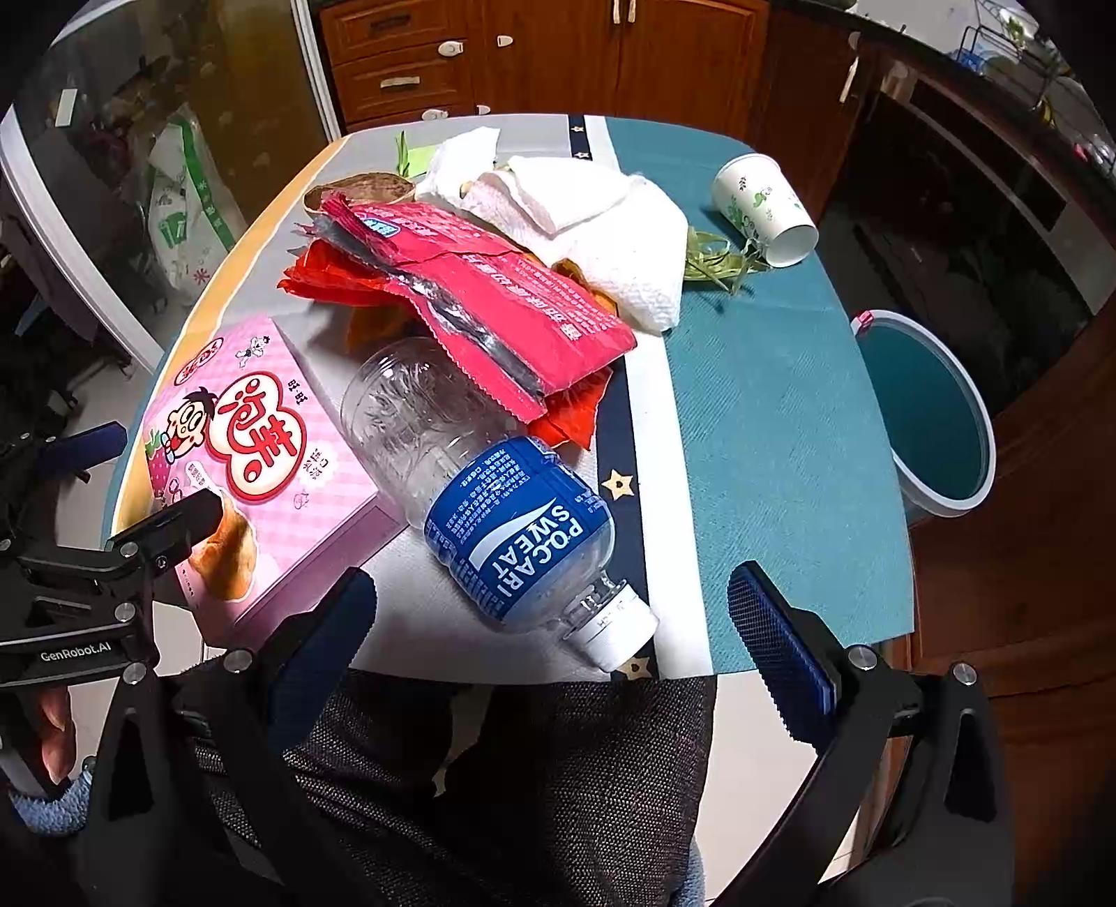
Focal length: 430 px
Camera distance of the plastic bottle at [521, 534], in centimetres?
13.8 centimetres
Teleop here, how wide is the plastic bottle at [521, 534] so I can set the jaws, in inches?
2.3 inches
